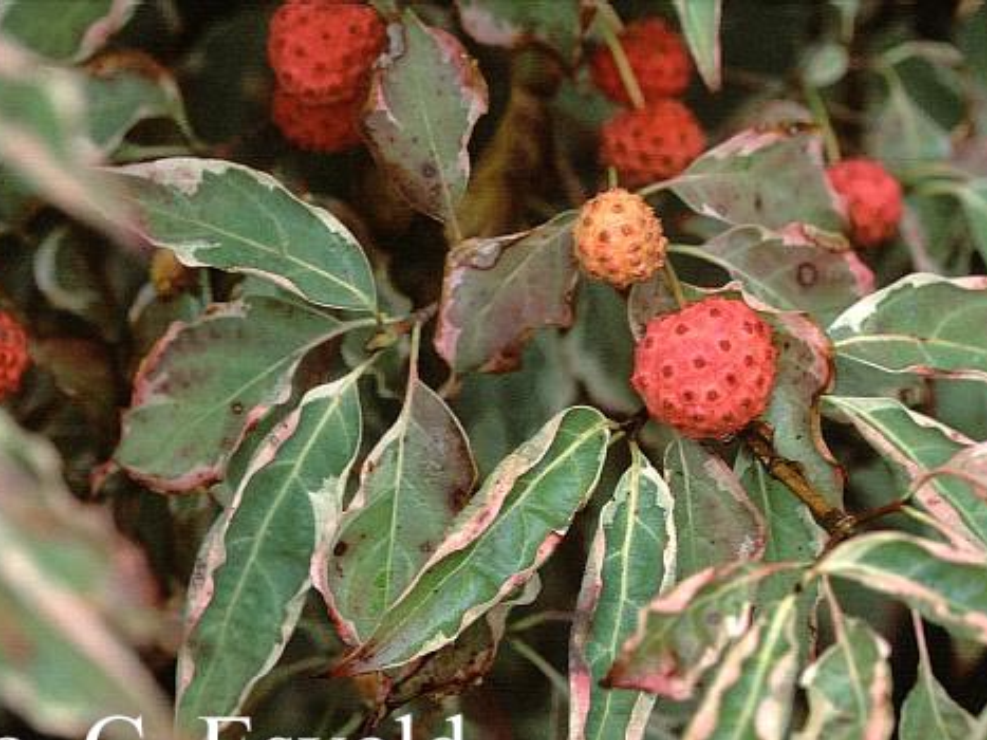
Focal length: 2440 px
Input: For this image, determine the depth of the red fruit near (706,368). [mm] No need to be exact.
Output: Around 370 millimeters.
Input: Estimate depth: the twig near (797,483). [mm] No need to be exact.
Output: Around 389 millimeters.
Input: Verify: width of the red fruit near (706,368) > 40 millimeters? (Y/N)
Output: N.
